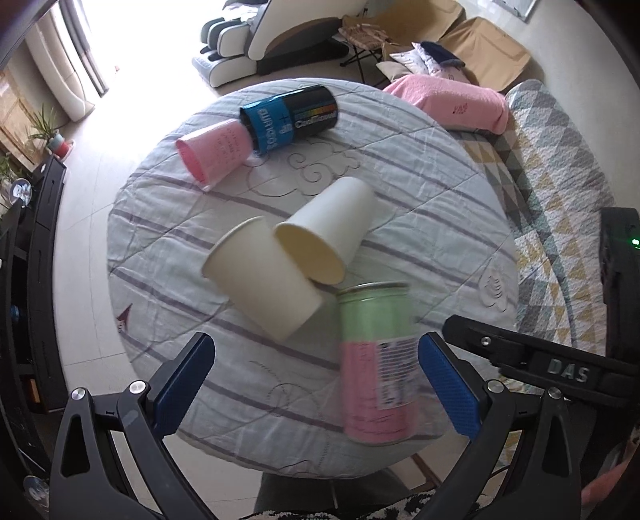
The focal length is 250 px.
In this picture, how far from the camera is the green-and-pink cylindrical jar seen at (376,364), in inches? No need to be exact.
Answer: Maybe 7 in.
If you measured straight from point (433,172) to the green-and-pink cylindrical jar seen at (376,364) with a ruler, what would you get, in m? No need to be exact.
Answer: My estimate is 0.27 m.
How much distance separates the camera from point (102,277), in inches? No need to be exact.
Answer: 34 in or so.
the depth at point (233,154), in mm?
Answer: About 234 mm.
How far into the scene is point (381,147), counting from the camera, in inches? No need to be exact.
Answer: Approximately 12 in.
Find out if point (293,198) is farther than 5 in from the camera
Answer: Yep
